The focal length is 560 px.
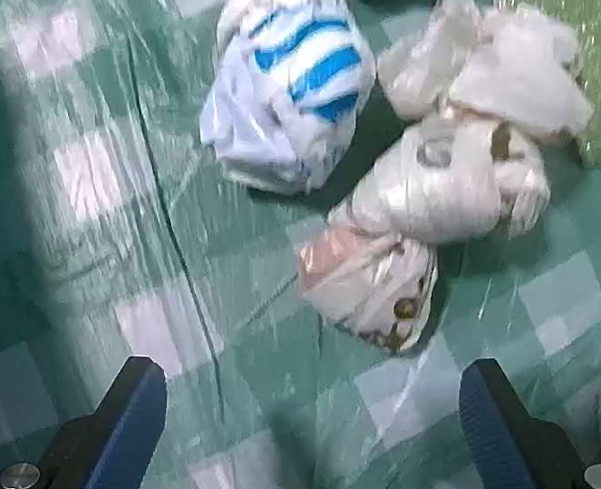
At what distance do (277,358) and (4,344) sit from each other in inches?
3.78

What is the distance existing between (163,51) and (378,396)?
14.6 cm

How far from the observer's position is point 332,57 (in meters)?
0.148

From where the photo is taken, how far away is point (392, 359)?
7.34 inches

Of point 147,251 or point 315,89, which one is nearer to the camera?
point 315,89

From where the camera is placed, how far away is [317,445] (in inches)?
7.05

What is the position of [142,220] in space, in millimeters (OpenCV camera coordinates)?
(-54, -8, 184)

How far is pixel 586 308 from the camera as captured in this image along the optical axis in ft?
0.646

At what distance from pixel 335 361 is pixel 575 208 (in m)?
0.113

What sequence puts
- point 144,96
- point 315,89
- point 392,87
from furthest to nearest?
1. point 144,96
2. point 392,87
3. point 315,89

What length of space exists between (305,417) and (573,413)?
0.104 meters

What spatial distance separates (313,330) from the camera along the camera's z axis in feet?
0.607

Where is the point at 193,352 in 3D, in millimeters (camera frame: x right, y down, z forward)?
(-35, 36, 180)

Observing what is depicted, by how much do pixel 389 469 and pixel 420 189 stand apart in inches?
3.83

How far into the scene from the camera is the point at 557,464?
7.9cm

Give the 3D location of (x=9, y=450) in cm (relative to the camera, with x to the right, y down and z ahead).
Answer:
(-10.2, 7.3, 16.7)

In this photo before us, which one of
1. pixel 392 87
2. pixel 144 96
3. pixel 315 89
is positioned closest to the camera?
pixel 315 89

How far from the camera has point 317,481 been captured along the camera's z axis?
0.581 feet

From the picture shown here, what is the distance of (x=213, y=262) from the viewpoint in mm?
185

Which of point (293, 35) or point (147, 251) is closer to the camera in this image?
point (293, 35)

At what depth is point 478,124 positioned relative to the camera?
16.2 cm

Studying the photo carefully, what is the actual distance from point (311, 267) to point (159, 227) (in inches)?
2.15

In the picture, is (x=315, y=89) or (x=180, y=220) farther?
(x=180, y=220)
